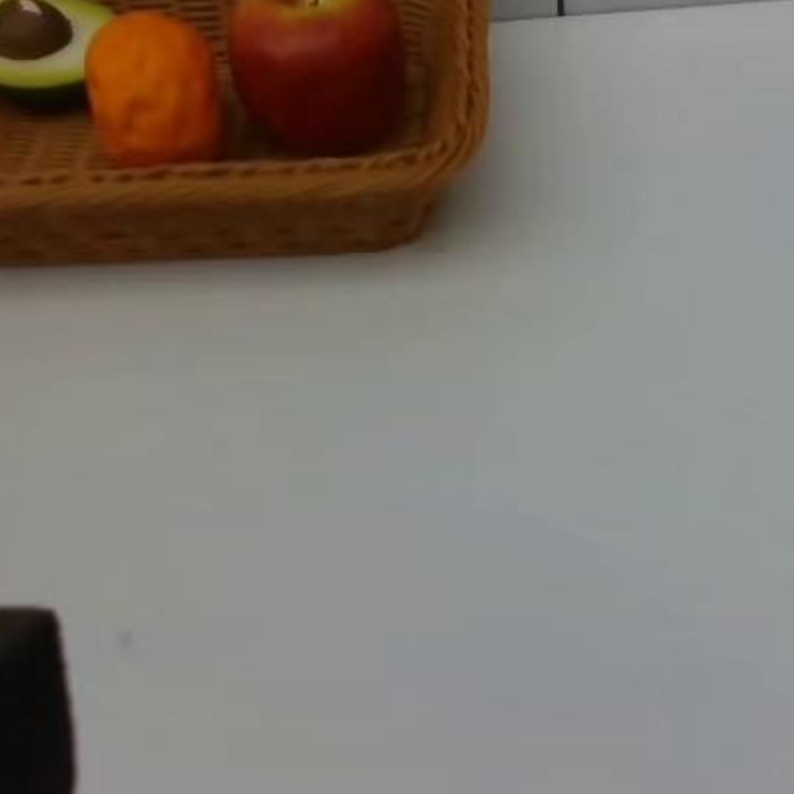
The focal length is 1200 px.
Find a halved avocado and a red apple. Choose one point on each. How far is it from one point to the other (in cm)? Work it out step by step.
Halved avocado: pixel (21, 43), depth: about 58.2 cm
Red apple: pixel (313, 33), depth: about 53.1 cm
Difference across the image: about 14.8 cm
Depth difference = 58.2 - 53.1 = 5.1 cm
Straight-line distance = sqrt(difference across the image^2 + depth difference^2) = sqrt(14.8^2 + 5.1^2) = 15.7 cm
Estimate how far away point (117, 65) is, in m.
0.520
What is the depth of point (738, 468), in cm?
45.7
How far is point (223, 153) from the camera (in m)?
0.580
